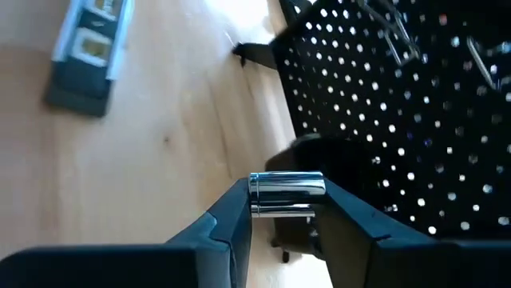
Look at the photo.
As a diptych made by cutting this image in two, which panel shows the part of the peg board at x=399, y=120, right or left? right
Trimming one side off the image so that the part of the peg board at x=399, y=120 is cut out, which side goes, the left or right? right
